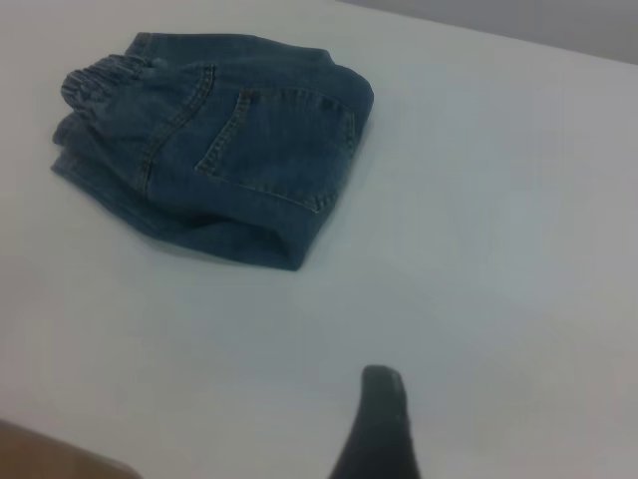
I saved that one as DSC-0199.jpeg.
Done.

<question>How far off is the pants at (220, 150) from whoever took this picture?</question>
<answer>About 50.7 cm</answer>
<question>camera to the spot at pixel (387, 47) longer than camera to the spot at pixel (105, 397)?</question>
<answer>Yes</answer>
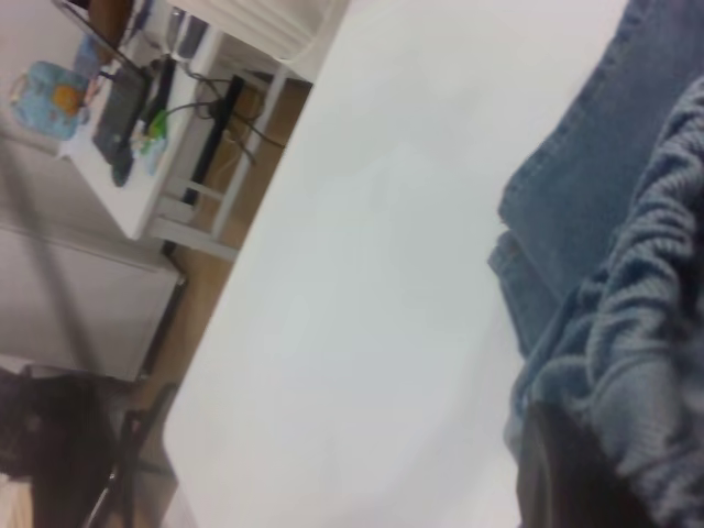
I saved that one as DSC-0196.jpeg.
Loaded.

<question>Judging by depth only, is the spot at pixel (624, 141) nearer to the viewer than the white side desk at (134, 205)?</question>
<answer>Yes</answer>
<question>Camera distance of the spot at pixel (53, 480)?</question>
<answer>About 241.4 cm</answer>
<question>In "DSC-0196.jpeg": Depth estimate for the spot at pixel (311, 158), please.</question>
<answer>About 69.7 cm</answer>
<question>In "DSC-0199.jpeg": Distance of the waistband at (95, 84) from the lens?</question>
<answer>About 50.9 cm</answer>
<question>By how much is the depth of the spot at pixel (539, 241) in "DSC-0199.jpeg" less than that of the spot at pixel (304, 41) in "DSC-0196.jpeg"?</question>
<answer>32.6 cm</answer>
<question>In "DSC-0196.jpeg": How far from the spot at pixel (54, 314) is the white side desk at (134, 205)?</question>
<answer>About 160.3 cm</answer>
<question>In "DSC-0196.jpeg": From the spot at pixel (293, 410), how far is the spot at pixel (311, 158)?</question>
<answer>About 26.3 cm</answer>
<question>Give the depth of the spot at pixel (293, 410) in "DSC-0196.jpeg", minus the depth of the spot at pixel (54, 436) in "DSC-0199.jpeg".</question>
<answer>17.2 cm</answer>
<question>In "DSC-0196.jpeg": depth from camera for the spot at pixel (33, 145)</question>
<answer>About 299.4 cm</answer>
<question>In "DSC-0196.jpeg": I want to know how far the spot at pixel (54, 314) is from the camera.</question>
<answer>About 303.4 cm</answer>
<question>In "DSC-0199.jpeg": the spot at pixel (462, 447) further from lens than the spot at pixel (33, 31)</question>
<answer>No</answer>
